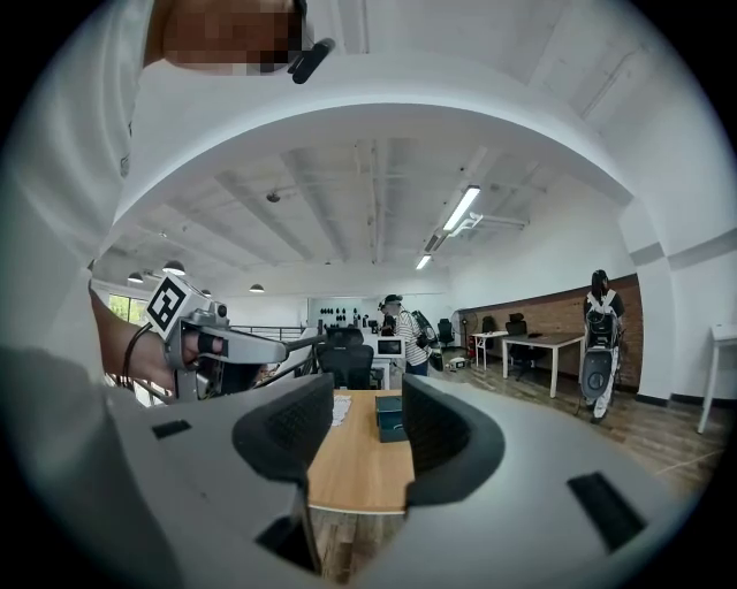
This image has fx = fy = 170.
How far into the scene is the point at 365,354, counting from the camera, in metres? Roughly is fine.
1.36 metres
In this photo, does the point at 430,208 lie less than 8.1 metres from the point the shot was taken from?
yes
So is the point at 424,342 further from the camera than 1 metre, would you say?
yes
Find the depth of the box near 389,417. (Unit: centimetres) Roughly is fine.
63 centimetres
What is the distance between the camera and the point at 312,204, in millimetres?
3197 millimetres
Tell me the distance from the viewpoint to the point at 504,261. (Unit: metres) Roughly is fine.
3.22 metres
